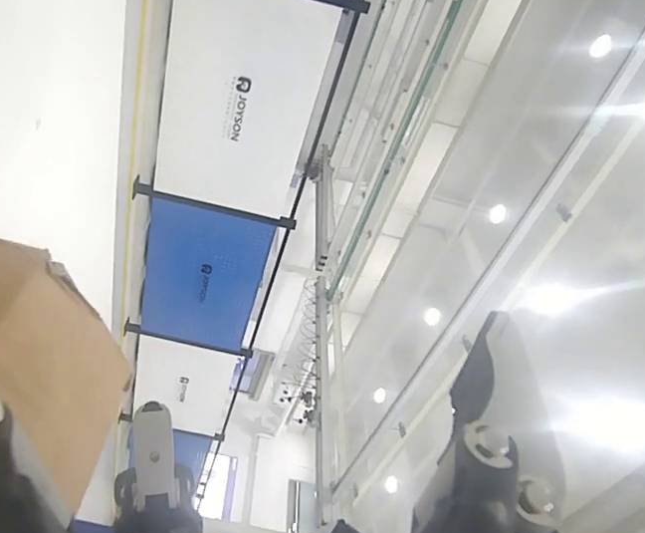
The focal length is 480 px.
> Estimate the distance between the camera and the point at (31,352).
Around 0.14 m.
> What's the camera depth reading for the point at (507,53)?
Around 5.34 m.
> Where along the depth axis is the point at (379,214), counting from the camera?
Around 6.16 m.
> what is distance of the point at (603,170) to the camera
Around 4.39 m.
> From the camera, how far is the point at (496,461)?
Around 0.09 m.
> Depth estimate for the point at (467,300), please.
Around 5.63 m.
